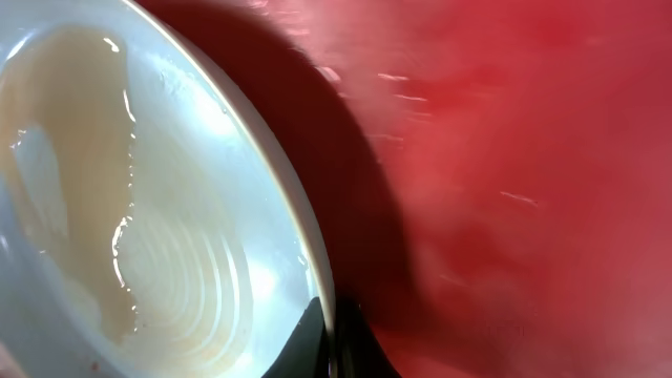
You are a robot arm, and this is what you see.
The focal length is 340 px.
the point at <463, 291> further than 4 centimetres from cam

yes

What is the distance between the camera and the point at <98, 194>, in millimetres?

132 millimetres

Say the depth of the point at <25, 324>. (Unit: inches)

5.8 inches

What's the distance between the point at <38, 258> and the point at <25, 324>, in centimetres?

3.0 centimetres

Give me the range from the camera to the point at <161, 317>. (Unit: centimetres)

13.6 centimetres

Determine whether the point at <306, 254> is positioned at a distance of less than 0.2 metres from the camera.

yes

